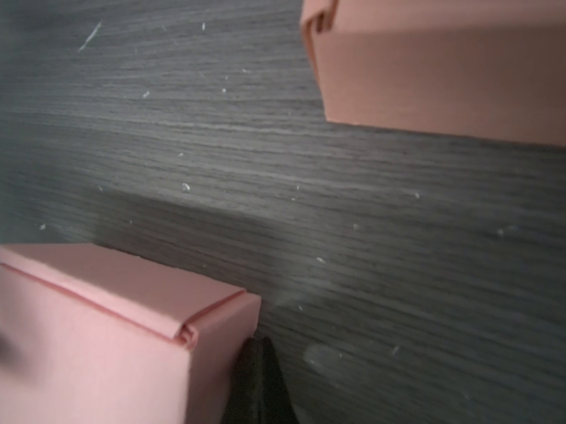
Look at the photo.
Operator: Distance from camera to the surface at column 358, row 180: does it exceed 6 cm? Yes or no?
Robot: yes
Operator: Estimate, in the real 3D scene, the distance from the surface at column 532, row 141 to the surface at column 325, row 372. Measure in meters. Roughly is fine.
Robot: Approximately 0.09 m.
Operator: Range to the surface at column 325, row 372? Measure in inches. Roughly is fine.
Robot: It's about 4 in away.
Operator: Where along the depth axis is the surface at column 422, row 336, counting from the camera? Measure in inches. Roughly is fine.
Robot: 3 in, roughly.
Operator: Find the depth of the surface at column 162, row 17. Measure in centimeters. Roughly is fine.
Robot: Roughly 12 cm from the viewpoint.
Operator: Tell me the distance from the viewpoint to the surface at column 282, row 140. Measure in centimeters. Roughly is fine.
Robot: Somewhere near 10 cm.
